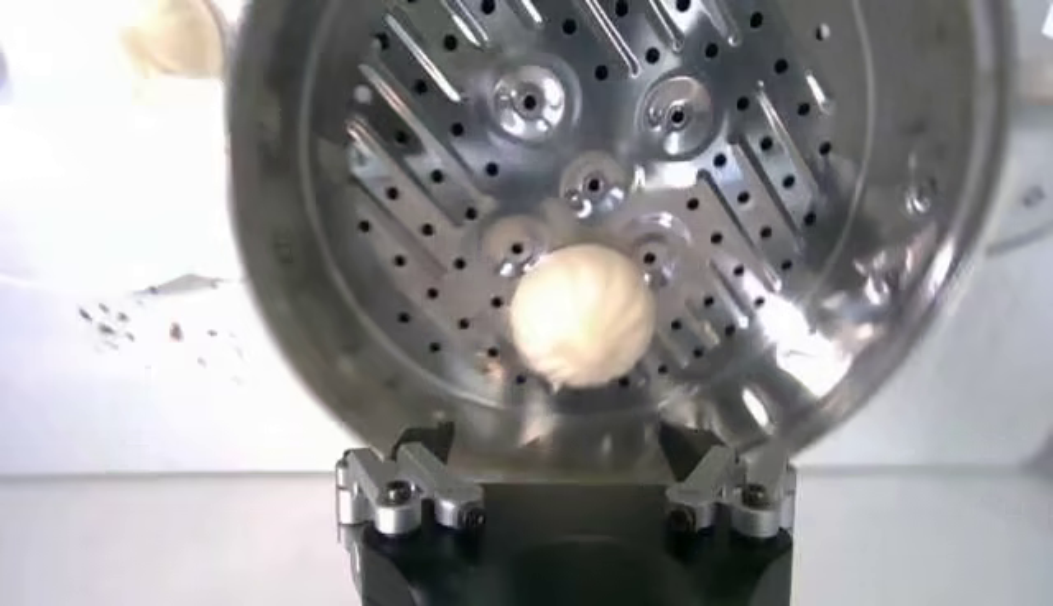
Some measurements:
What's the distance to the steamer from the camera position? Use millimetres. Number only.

263

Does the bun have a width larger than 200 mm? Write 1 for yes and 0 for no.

0

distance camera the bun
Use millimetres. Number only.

261

